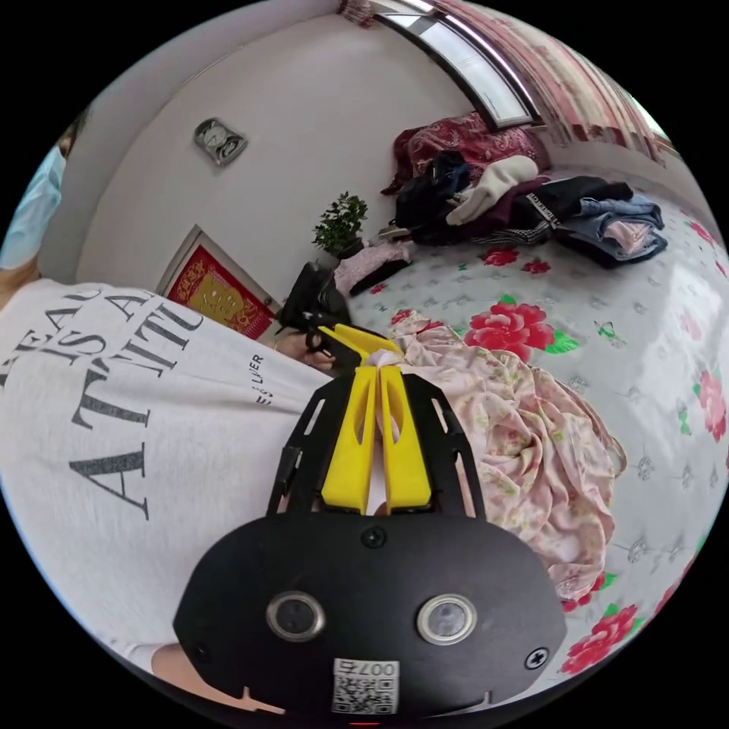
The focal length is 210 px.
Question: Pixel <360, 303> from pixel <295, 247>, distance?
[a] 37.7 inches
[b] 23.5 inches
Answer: a

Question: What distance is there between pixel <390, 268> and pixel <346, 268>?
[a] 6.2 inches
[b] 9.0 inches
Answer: b

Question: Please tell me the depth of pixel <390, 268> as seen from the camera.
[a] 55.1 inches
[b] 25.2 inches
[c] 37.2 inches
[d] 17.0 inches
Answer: c

